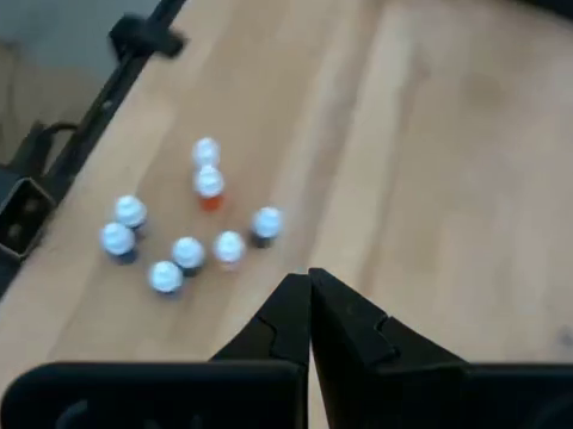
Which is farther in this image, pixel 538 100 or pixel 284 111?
pixel 538 100

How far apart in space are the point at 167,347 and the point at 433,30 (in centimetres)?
38.9

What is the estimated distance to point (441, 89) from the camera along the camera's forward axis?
0.371m

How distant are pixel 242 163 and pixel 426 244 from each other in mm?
158

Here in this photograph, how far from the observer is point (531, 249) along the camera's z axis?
322 millimetres

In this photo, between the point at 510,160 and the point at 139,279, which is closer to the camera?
the point at 139,279

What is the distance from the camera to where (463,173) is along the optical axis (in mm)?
340

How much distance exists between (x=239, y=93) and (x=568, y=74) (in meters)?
0.346

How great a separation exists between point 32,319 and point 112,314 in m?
0.049

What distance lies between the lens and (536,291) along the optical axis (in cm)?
30.9

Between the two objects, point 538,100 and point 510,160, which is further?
point 538,100

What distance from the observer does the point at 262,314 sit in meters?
0.076

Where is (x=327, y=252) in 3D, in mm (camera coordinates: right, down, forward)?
(30, 28, 290)

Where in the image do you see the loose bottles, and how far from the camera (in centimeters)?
(266, 224), 25.2 centimeters

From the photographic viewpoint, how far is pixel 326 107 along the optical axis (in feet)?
1.116

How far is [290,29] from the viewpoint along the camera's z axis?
36.8 cm

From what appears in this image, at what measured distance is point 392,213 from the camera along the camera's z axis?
312 mm

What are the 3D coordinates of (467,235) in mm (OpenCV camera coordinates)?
(146, 17, 317)
